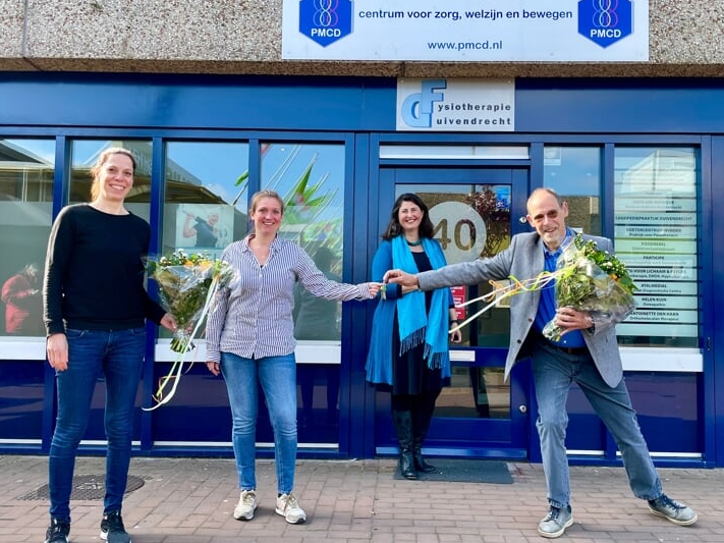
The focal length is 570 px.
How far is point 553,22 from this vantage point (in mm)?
4447

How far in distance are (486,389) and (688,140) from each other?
2684 millimetres

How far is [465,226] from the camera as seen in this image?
484 centimetres

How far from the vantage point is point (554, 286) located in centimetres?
334

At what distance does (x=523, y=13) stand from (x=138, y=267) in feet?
11.4

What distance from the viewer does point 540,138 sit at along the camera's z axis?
4.72m

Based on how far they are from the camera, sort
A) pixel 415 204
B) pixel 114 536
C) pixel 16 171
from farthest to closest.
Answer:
pixel 16 171, pixel 415 204, pixel 114 536

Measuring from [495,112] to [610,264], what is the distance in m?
2.08

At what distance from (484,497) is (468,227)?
2135mm

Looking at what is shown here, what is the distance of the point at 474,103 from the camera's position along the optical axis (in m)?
4.72

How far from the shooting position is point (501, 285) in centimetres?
472

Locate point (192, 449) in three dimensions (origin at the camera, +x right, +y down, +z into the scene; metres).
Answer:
(-1.42, 1.50, 4.85)

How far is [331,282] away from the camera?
376 centimetres

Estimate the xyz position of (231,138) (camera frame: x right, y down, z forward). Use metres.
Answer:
(-1.11, -1.14, 4.85)

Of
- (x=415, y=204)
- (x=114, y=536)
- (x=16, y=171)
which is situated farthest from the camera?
(x=16, y=171)

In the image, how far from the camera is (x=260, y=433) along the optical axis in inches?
190

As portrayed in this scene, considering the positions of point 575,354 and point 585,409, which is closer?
point 575,354

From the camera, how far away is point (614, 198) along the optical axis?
4.80 m

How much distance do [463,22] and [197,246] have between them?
289 centimetres

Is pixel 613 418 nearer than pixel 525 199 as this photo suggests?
Yes

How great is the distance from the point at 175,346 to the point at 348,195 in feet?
6.49

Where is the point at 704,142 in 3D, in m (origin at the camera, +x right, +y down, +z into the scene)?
(2.86, -1.08, 4.67)
